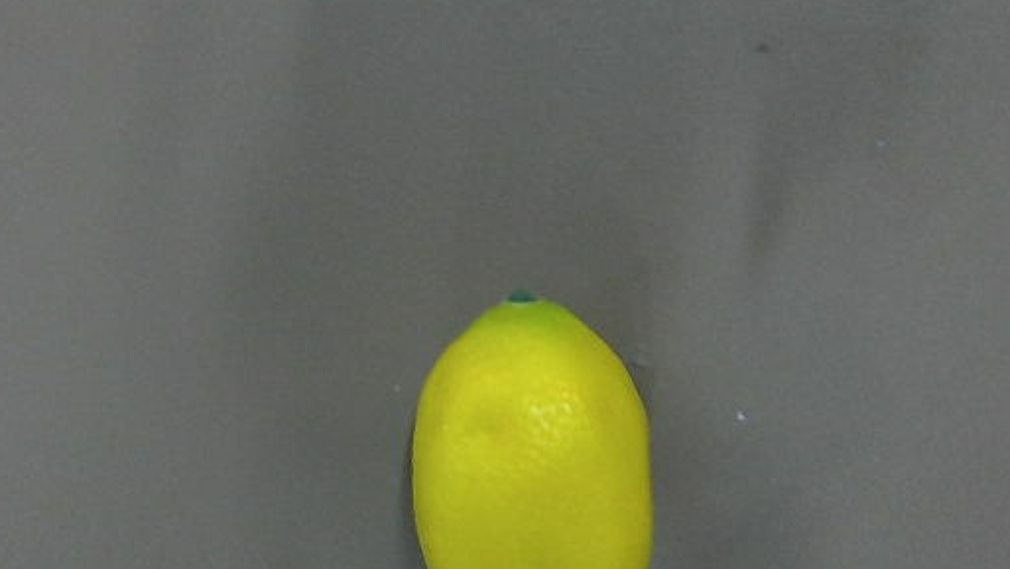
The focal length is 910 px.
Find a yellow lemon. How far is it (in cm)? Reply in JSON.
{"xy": [532, 473], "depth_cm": 21.5}
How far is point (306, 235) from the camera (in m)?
0.274
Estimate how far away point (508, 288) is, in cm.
26.7
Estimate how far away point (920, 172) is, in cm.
24.7
